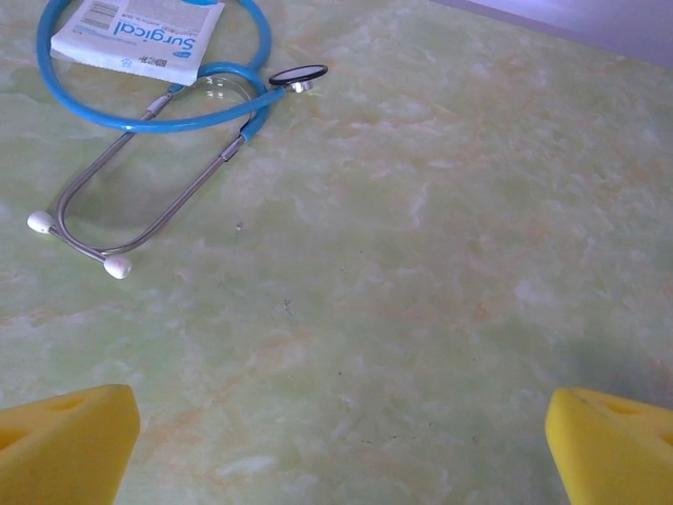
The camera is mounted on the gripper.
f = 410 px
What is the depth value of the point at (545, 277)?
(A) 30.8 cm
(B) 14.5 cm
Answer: (A)
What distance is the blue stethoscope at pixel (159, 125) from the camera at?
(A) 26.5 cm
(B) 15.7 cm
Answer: (A)
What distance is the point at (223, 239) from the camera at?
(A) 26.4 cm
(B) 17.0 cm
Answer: (A)
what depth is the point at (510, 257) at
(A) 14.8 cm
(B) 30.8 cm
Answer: (B)
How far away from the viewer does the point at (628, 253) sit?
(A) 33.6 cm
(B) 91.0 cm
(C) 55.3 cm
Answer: (A)
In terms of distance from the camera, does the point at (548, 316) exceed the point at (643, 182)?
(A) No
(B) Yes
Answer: (A)
